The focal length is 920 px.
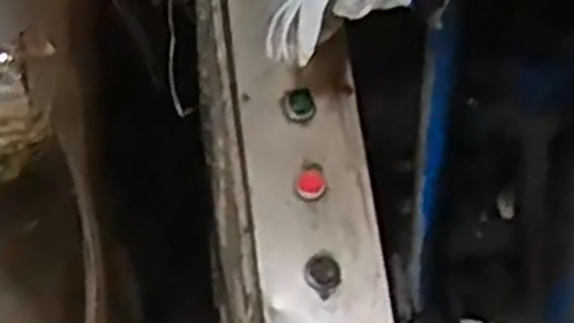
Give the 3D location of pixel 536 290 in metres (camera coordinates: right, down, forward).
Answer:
(0.287, 0.149, 1.062)

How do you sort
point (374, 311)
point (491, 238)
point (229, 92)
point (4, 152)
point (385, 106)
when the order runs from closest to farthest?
point (4, 152), point (374, 311), point (229, 92), point (385, 106), point (491, 238)

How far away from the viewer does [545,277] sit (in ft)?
3.439

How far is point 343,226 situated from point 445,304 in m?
0.547

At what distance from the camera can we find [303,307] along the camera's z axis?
2.951ft

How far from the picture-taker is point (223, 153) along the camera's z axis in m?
1.034

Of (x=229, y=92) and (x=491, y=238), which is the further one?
(x=491, y=238)

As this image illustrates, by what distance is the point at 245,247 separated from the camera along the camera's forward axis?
0.945m

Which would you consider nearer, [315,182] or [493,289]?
[315,182]

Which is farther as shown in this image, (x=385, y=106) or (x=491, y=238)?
(x=491, y=238)

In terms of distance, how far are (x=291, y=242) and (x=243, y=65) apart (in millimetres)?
196

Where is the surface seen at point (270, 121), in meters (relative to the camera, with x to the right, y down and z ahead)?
(-0.017, -0.042, 0.963)

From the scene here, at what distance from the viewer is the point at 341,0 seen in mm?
761

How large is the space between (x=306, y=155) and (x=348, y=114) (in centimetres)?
6.5

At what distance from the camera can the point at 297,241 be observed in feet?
3.031

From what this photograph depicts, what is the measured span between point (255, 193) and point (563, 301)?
324mm

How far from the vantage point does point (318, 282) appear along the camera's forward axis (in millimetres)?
903

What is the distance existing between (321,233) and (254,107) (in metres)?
0.151

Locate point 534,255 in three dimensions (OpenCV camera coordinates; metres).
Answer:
(0.278, 0.105, 1.036)

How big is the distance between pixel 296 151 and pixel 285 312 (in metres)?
0.167

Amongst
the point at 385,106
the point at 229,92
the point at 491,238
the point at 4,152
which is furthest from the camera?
the point at 491,238

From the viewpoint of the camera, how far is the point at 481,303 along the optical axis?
4.666 ft

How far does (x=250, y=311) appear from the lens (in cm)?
91.4
